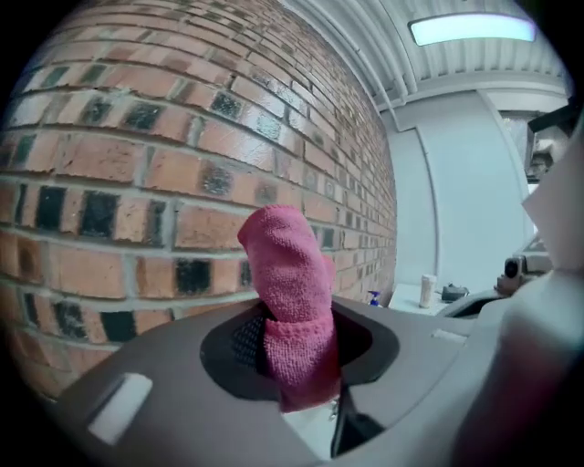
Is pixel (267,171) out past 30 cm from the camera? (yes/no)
no
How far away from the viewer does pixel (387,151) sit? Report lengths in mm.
about 1009 mm
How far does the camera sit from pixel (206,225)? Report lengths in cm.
about 14.8 cm
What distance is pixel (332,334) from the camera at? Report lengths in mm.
about 73 mm
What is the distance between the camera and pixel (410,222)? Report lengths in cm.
about 103.9 cm
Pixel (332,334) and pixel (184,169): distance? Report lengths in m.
about 0.210 m
